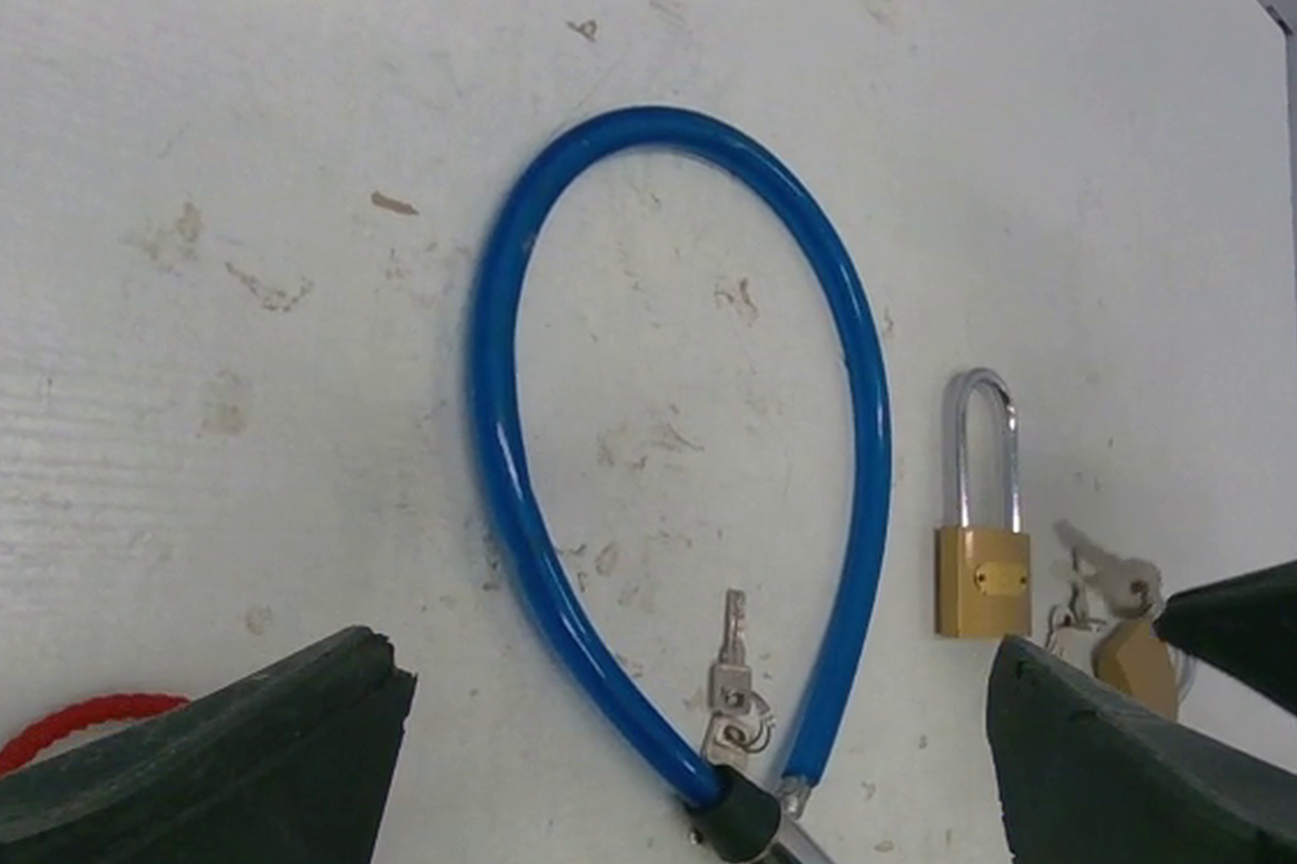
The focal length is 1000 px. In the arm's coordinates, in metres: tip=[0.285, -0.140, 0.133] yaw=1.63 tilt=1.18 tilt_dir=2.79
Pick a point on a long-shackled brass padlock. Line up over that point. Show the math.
Long-shackled brass padlock: pixel (980, 551)
Going straight down, the gripper lands at: (337, 653)
Error right in the image ≈ 0.256 m
Error up in the image ≈ 0.045 m
Image right, in the arm's axes = (cos(yaw), sin(yaw)) = (cos(1.63), sin(1.63)) = (-0.059, 0.998)
Image up, in the arm's axes = (-sin(yaw), cos(yaw)) = (-0.998, -0.059)
Move = error right · image right + error up · image up = 0.256 · (-0.059, 0.998) + 0.045 · (-0.998, -0.059) = (-0.060, 0.253) m
New position = tip + move = (0.285, -0.140) + (-0.060, 0.253) = (0.225, 0.113) m
Distance to move = √((-0.060)² + 0.253²) = 0.260 m
Lined up before the move (within 0.02 m)? 0.260 ≥ 0.02, so no
